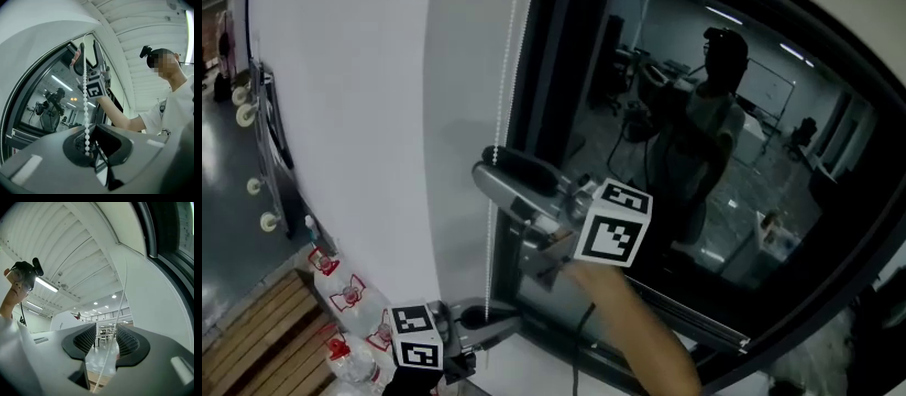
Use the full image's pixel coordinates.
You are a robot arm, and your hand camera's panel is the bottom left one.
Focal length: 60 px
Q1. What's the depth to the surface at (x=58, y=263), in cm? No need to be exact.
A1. 112 cm.

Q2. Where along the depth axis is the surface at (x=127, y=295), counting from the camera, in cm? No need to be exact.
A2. Roughly 24 cm from the viewpoint.

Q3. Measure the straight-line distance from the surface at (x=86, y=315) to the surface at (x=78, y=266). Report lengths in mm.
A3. roughly 5018 mm

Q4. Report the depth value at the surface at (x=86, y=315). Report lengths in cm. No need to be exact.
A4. Approximately 560 cm.

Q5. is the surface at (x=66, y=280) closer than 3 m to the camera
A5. yes

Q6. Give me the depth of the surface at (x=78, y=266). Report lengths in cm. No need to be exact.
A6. 125 cm or so.

